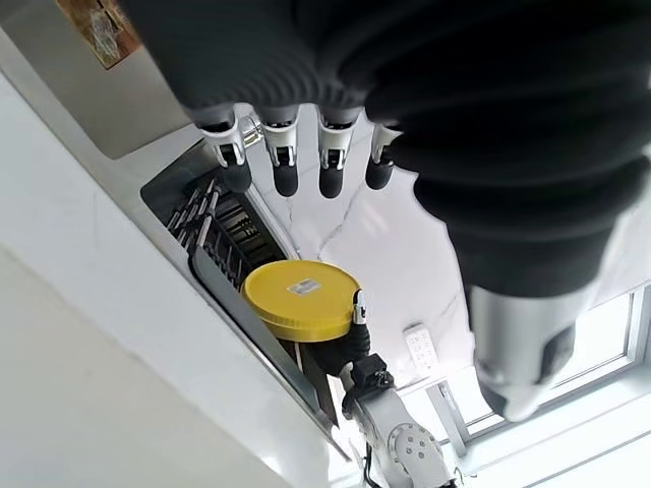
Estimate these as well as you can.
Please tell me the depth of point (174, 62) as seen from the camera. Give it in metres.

0.068 m

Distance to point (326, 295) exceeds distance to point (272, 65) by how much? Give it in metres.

0.412 m

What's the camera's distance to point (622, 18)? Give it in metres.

0.039 m

